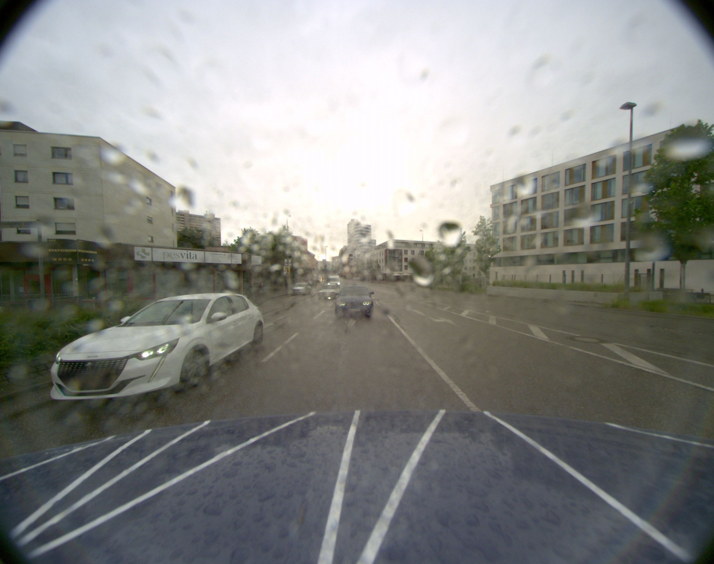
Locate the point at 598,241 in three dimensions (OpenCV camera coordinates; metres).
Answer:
(36.41, -6.62, 37.98)

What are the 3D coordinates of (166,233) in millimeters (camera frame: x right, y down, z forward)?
(-30643, -8150, 39963)

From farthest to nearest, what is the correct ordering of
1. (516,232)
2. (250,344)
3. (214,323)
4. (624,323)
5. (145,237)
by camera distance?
(516,232)
(145,237)
(624,323)
(250,344)
(214,323)

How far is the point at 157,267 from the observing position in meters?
16.7

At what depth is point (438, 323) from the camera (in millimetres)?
9527

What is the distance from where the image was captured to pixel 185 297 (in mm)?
18044

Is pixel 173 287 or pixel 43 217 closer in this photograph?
pixel 173 287

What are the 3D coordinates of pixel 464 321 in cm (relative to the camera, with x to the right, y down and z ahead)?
(418, 144, 989)

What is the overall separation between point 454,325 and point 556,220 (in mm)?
46506

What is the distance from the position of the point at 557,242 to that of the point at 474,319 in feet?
144

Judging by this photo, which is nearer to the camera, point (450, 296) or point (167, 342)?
point (167, 342)

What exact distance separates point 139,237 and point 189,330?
40.3 meters

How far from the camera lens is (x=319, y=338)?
7.70 m

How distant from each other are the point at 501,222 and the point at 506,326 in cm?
4897

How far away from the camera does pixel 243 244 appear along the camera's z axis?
4232cm

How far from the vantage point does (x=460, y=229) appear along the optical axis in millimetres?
29696

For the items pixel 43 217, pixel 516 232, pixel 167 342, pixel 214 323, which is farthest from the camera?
pixel 516 232

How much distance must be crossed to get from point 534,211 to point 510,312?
43563mm

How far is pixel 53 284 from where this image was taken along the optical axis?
14.8 meters

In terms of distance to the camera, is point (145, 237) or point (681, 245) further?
point (145, 237)

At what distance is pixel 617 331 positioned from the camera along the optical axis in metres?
7.69

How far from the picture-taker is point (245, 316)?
602 cm

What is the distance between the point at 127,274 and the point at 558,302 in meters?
26.9
